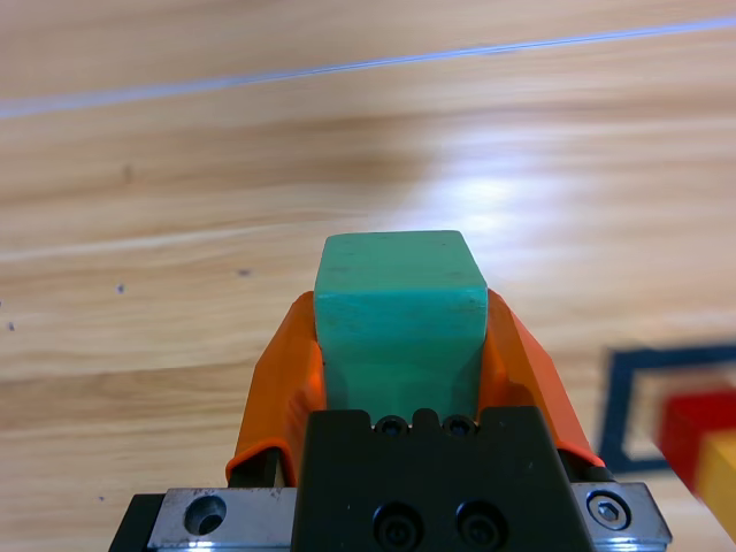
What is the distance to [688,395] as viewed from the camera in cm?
25.7

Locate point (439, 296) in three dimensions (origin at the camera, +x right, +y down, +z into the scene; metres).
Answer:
(0.017, 0.004, 0.107)

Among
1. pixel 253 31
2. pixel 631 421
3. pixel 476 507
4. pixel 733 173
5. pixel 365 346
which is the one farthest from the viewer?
pixel 631 421

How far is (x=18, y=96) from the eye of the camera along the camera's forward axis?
0.640ft

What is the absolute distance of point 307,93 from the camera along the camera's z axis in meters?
0.192

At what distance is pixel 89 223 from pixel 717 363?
0.339 metres

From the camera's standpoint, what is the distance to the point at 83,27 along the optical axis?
0.183 metres

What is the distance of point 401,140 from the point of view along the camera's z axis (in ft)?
0.657

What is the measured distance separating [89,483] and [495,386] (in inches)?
12.20

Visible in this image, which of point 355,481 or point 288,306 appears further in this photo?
point 288,306

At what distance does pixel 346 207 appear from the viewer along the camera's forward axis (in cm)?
21.4

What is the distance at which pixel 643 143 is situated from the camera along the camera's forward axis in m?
0.198

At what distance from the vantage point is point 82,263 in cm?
23.0

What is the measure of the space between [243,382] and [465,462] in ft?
0.688

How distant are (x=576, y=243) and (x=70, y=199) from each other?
0.245 metres

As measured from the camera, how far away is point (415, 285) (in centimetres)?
10.9

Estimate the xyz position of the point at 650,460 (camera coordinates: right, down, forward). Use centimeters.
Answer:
(17.7, 11.3, 27.9)

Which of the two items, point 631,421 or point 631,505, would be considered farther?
point 631,421

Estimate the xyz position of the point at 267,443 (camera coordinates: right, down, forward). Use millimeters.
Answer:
(-19, 32, 87)

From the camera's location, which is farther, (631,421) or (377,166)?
(631,421)

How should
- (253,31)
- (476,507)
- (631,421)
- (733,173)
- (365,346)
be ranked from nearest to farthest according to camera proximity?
1. (476,507)
2. (365,346)
3. (253,31)
4. (733,173)
5. (631,421)

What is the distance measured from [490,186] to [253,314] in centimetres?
13.6

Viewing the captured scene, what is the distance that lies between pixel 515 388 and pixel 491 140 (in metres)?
0.133
